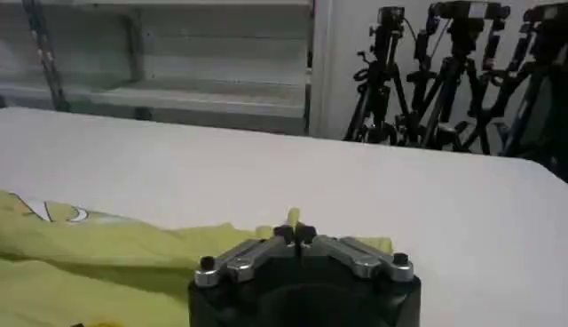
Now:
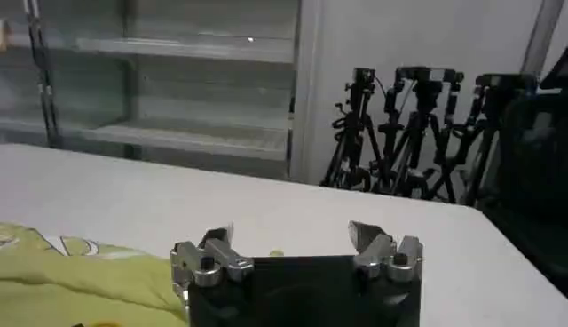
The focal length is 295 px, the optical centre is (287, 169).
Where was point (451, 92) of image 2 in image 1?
[492, 32]
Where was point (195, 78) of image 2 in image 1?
[202, 32]
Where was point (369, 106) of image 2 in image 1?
[397, 52]
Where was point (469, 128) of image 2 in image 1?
[511, 74]
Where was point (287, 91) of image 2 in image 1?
[303, 41]
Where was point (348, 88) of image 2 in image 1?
[373, 33]
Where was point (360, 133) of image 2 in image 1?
[386, 84]
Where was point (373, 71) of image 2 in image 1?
[402, 10]
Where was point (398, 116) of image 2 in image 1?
[429, 63]
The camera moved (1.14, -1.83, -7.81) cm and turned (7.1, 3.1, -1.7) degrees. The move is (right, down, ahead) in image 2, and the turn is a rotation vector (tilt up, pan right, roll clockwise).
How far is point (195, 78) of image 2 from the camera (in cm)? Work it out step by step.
Same point in image 1: (202, 32)
Lens distortion: small
With the camera's turn undone = (202, 32) rotated by (-7.1, -3.1, 1.7) degrees = (192, 70)
Disparity in y = 70 - 78 = -8 px, too small to triangulate
Depth by eye ≈ 151.1 cm
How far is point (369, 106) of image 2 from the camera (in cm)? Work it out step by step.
Same point in image 1: (397, 52)
Lens distortion: small
With the camera's turn undone = (397, 52) rotated by (-7.1, -3.1, 1.7) degrees = (378, 97)
Disparity in x = 378 - 369 = 9 px, too small to triangulate
Depth by eye ≈ 155.8 cm
